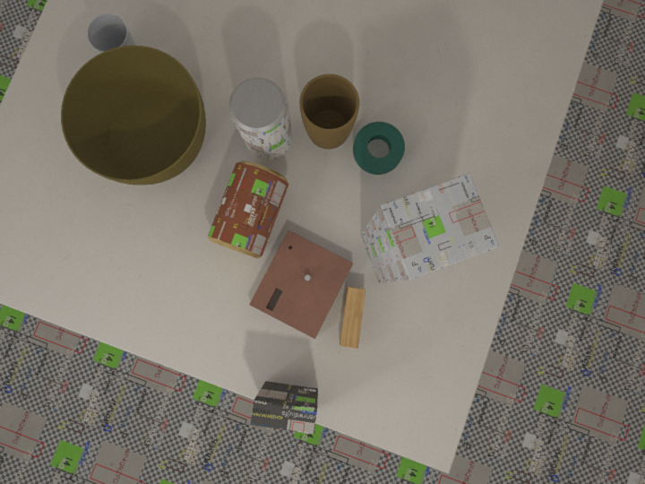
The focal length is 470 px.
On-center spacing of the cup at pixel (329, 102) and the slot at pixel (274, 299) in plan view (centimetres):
24.8
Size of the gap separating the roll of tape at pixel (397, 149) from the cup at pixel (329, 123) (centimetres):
0.9
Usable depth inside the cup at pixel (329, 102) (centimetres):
9.1
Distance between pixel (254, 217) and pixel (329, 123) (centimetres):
18.4
